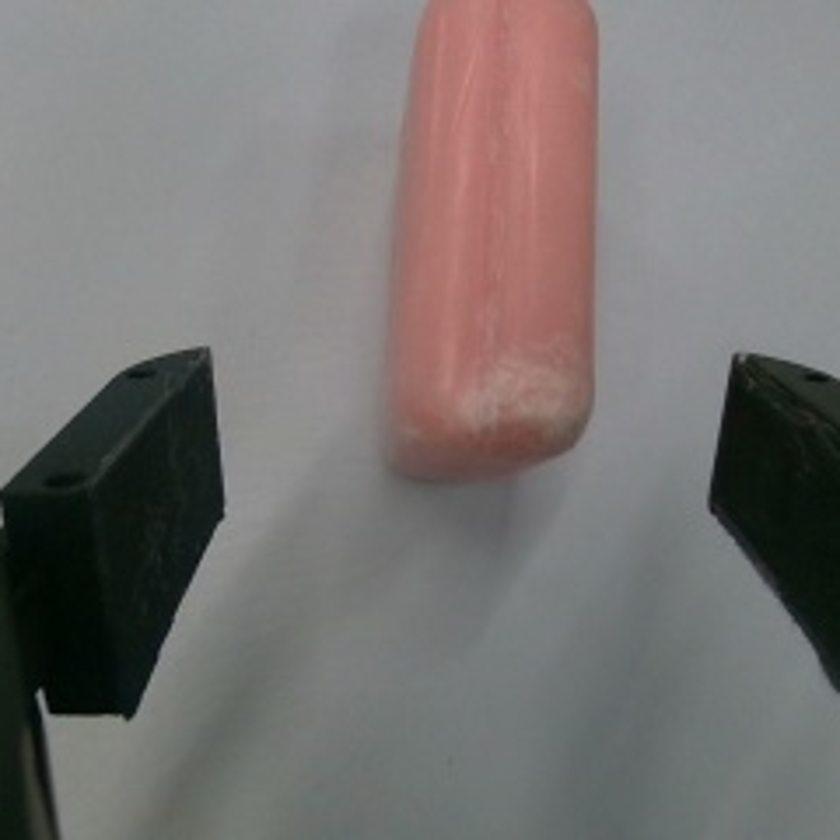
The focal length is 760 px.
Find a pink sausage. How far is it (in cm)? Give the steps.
Location: (495, 236)
Opposite edges: (398, 238), (594, 240)
Size in pixels = sqrt((594 - 398)^2 + (240 - 238)^2) = 196 px
Physical size: about 3.0 cm
Distance from the camera = focal length * physical size / size in pixels = 760 * 3.0 / 196 = 11.6 cm
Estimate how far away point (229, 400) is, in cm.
15.7
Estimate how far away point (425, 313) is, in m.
0.11
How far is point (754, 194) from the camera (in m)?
0.17
